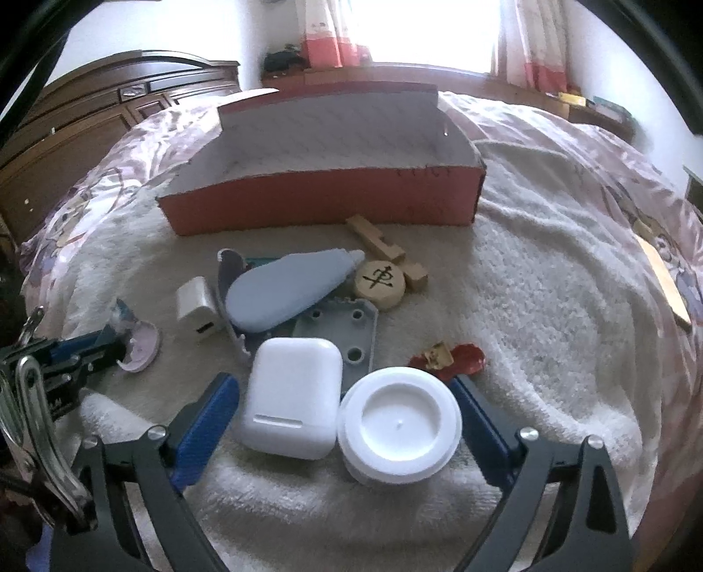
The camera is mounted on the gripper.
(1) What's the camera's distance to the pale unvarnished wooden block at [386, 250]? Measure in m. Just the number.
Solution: 0.169
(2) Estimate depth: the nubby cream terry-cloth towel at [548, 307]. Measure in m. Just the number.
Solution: 0.139
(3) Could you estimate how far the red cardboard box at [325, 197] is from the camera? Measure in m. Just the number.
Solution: 0.186
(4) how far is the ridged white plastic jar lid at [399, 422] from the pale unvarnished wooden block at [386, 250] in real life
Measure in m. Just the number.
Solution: 0.114
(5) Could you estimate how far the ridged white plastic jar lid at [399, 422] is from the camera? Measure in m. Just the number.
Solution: 0.081
